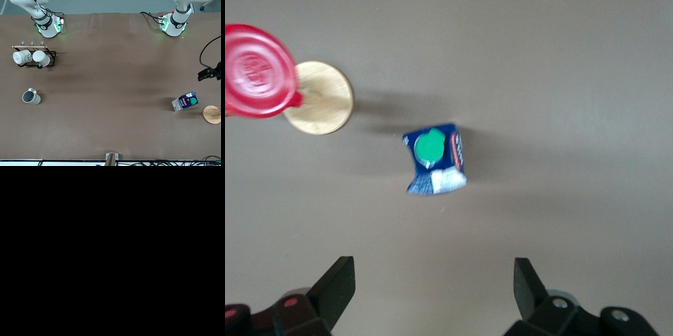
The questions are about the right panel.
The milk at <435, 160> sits 294 mm from the camera.
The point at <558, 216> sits 517 mm from the camera.
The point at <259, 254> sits 515 mm from the camera.
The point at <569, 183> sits 508 mm from the camera.
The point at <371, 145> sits 488 mm from the camera.
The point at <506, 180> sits 504 mm from the camera.
